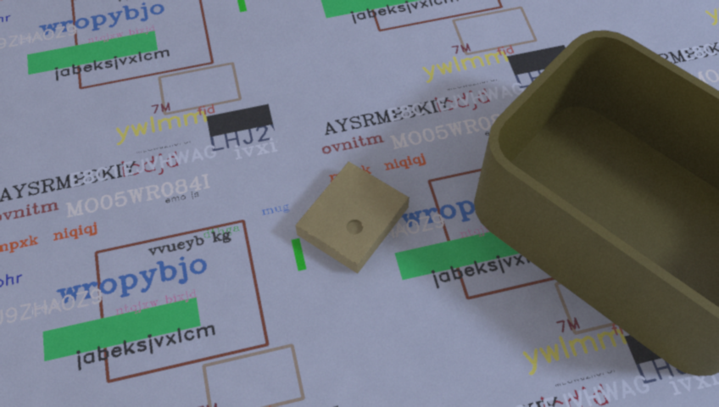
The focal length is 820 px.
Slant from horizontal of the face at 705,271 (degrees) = 0
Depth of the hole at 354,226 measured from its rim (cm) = 0.3
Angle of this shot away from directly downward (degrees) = 29
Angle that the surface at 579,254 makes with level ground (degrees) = 90
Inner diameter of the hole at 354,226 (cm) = 1.2
